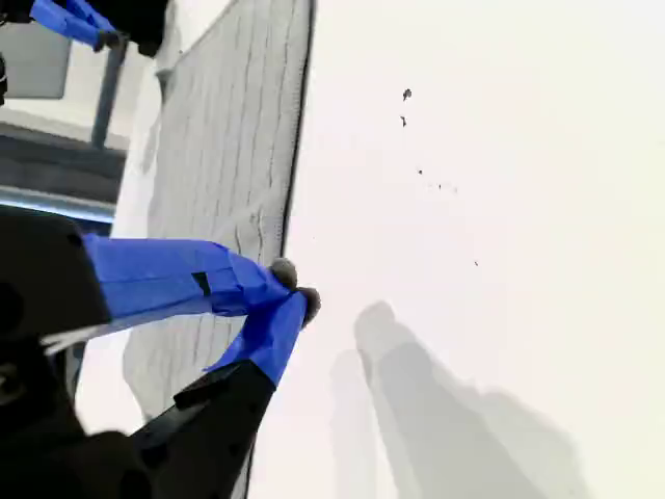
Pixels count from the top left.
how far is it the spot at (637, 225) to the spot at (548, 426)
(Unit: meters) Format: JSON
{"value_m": 0.043}

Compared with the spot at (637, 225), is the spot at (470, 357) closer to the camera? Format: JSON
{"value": false}

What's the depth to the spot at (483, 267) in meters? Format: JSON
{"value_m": 0.115}

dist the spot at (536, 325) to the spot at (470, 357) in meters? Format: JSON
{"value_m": 0.019}

